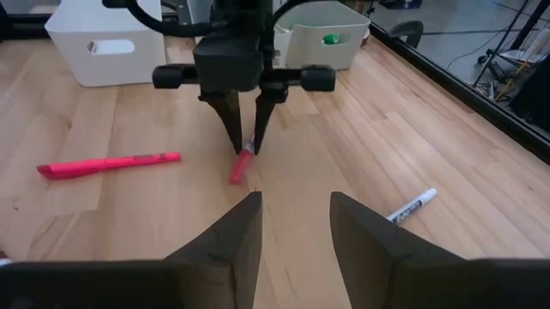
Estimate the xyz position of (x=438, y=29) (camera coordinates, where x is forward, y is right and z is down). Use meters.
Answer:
(3.236, 1.943, -1.486)

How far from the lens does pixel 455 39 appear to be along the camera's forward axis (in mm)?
3019

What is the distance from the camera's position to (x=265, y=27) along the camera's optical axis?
25.3cm

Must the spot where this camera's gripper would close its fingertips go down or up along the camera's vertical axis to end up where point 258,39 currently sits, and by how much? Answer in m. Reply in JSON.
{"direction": "up", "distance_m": 0.119}

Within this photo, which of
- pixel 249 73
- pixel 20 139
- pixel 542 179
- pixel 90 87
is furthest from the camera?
pixel 90 87

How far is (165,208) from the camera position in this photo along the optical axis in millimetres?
263

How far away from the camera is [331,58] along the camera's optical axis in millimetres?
473

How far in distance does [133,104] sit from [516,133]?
20.84 inches

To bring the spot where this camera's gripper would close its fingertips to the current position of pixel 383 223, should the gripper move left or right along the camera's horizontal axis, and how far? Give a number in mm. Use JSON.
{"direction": "right", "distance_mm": 21}

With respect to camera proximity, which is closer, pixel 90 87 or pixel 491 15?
pixel 90 87

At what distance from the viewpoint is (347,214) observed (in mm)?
87

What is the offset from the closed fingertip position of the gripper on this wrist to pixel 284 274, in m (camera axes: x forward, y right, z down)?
(0.118, 0.000, 0.078)

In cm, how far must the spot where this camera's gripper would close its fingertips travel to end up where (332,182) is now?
20.3

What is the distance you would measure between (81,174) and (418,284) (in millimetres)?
318

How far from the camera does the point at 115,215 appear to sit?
25.3 centimetres

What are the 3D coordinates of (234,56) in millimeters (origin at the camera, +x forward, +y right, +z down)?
(214, -29, -77)

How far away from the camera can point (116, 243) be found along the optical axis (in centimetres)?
23.5

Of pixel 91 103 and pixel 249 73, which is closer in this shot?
pixel 249 73

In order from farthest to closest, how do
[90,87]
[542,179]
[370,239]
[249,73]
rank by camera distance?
1. [90,87]
2. [542,179]
3. [249,73]
4. [370,239]

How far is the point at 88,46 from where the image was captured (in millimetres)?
359

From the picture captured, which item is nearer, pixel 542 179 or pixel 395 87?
pixel 542 179

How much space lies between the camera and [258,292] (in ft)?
0.71

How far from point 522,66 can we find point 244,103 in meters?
2.74

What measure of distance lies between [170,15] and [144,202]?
0.46 m

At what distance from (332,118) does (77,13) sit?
41.3 centimetres

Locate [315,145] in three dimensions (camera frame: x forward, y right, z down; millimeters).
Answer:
(346, 53, -14)

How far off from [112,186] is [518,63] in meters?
2.98
